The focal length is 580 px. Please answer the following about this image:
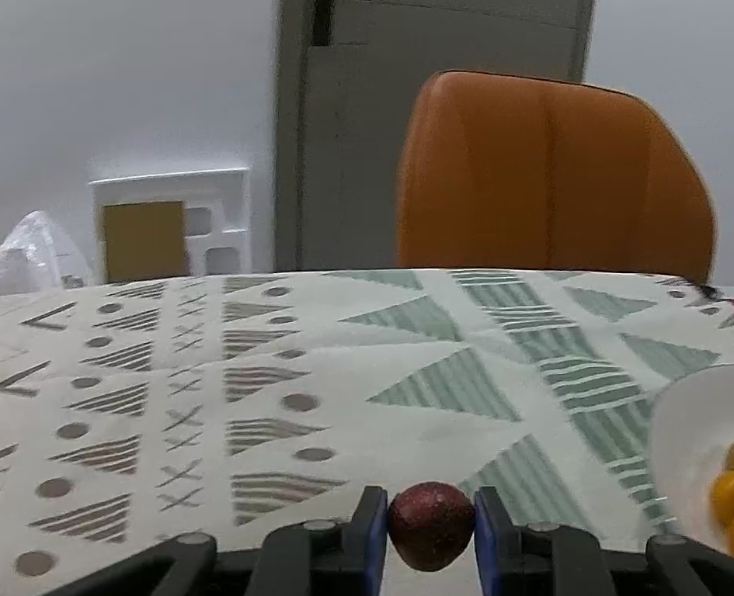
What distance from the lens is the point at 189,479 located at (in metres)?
0.241

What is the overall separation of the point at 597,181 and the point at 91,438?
2.297ft

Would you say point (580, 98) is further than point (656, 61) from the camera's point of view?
No

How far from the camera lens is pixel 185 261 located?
1608mm

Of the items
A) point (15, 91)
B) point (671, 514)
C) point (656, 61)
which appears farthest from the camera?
point (15, 91)

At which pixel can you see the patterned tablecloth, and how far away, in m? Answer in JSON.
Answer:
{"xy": [206, 389], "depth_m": 0.311}

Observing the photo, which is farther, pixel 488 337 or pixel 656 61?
pixel 656 61

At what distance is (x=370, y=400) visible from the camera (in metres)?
0.305

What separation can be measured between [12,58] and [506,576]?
5.883 feet

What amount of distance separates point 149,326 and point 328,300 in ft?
0.421

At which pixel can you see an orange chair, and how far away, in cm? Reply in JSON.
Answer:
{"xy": [547, 178], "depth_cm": 74.0}

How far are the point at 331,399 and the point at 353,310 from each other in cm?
10.7

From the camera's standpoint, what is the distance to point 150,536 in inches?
8.11

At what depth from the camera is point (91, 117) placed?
4.767ft

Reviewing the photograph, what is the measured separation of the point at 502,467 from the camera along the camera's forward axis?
258 millimetres

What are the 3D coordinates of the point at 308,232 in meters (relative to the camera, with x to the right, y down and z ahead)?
(-0.172, -0.194, 1.690)

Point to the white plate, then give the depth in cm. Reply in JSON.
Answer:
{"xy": [695, 421], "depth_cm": 25.2}

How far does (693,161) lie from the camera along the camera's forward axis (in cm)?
114.1

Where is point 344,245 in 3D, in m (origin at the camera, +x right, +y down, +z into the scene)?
(-0.068, -0.156, 1.719)

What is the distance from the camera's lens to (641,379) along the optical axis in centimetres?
32.9

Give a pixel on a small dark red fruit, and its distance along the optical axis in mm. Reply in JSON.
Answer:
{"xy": [430, 525], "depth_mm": 124}
